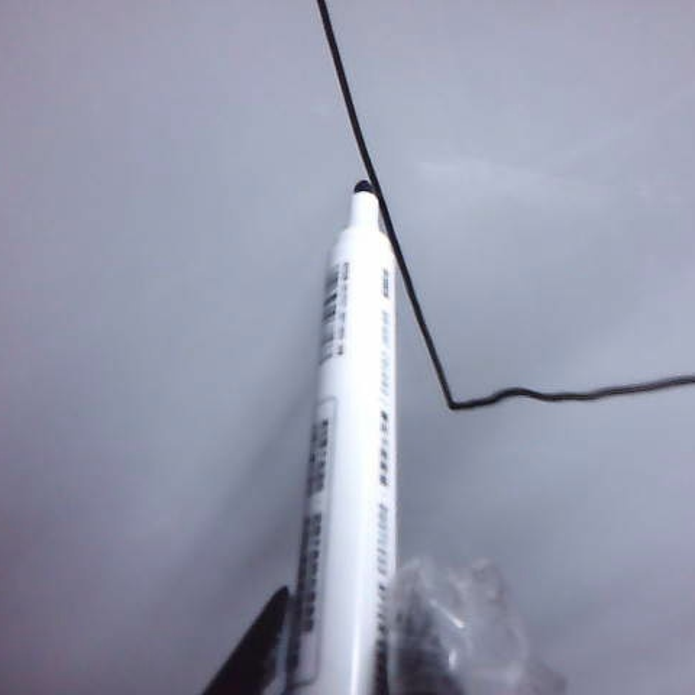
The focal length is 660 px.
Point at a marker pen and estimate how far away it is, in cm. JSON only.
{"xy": [352, 462], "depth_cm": 10.2}
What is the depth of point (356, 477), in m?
0.101
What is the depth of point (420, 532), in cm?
22.1
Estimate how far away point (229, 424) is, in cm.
23.8
